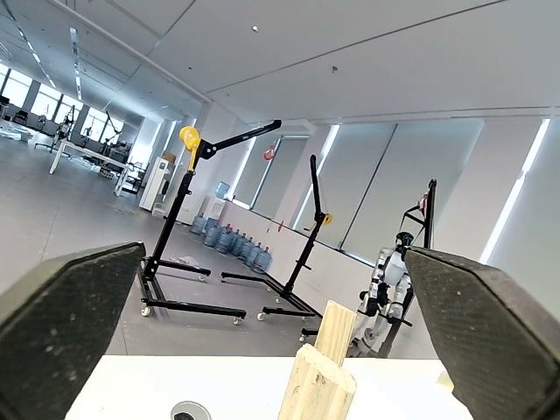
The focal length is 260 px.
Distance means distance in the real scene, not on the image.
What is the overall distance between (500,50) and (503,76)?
0.264 meters

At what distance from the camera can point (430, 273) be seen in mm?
80

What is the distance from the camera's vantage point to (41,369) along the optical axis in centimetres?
5.1

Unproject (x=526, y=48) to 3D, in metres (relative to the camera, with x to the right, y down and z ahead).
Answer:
(1.690, -1.239, 1.783)

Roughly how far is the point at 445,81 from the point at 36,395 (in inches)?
122.51

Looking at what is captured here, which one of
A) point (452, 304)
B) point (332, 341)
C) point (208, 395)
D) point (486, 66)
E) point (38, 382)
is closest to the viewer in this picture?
point (38, 382)

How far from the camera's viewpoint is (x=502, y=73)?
2054 millimetres

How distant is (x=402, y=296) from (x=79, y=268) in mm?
2508

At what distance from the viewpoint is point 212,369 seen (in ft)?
1.545

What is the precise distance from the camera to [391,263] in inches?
82.11

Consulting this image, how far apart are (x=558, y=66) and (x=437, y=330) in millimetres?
2785

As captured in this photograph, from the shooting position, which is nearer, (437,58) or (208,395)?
(208,395)

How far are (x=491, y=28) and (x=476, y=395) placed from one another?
2608 millimetres

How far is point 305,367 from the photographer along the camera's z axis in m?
0.151

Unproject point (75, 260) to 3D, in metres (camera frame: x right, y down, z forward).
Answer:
(-0.049, 0.007, 0.064)

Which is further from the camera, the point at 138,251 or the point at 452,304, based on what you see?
the point at 138,251

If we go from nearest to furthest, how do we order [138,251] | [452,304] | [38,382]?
[38,382]
[452,304]
[138,251]

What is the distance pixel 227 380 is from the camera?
0.463 meters

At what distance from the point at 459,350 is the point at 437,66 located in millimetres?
2918

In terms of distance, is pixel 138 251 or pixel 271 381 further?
pixel 271 381

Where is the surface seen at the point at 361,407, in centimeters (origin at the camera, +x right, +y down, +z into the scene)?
(17.1, 37.0, 55.4)

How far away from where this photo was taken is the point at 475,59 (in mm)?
2054

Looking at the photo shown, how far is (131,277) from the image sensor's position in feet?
0.288
